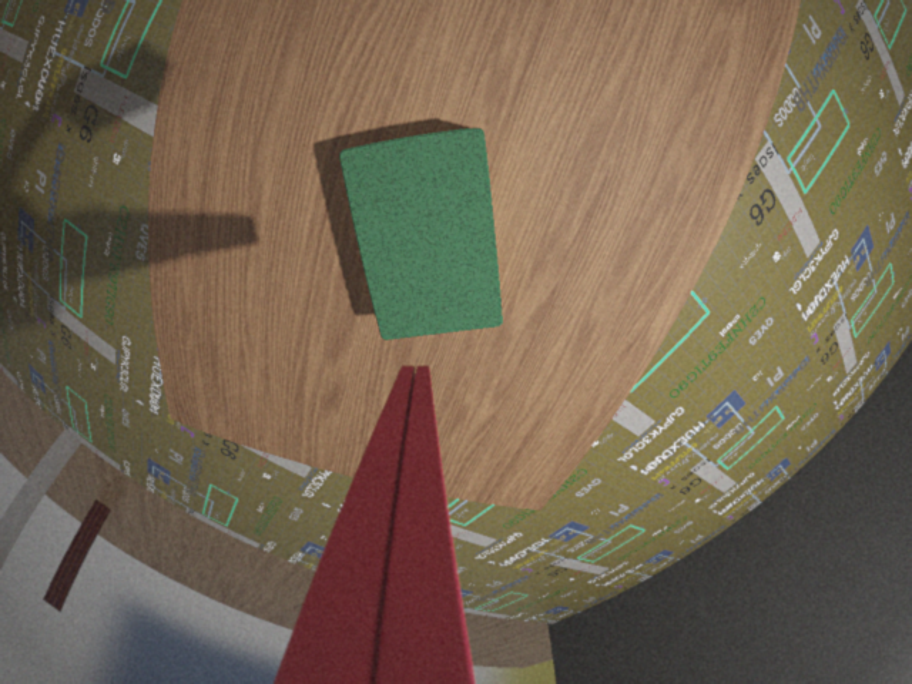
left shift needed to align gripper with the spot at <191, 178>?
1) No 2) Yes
2)
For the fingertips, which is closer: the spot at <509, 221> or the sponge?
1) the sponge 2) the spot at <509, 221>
1)
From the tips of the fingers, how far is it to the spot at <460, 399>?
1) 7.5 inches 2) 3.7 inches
1)
